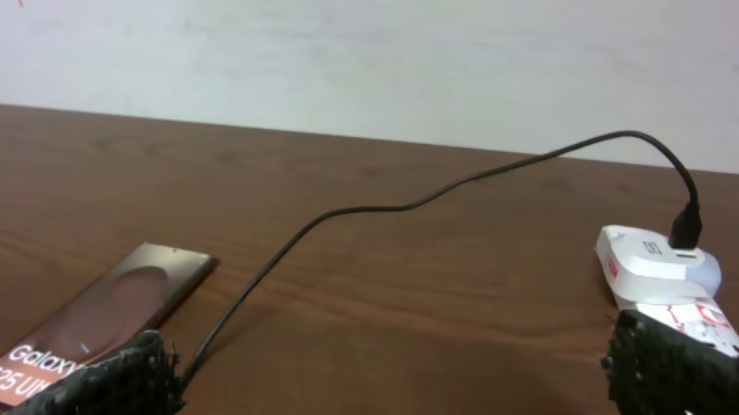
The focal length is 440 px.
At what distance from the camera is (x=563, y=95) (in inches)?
20.62

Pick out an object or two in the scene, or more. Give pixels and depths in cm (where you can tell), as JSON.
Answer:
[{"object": "adapter", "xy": [658, 261], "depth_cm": 30.5}, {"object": "cable", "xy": [353, 209]}]

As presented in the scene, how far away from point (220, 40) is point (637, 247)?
55.1 centimetres

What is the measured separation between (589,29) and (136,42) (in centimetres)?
60.2

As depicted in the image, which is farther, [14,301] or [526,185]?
[526,185]

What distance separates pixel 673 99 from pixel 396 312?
16.57 inches

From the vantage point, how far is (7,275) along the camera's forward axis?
37.5cm

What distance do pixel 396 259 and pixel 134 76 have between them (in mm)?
521

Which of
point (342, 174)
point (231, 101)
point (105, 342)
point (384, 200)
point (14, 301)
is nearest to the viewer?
point (105, 342)

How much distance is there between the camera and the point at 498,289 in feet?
1.185

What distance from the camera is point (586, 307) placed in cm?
34.3

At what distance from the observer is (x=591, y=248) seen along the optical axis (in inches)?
16.08

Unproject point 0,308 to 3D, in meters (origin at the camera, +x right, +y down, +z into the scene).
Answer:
(-0.285, 0.078, 0.342)

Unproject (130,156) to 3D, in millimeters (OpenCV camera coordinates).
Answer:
(-311, -66, 574)

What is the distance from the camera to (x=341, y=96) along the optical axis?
1.954ft

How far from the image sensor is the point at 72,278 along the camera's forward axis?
371 millimetres

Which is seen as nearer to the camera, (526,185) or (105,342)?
(105,342)

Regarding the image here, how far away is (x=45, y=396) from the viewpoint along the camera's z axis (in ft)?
0.225
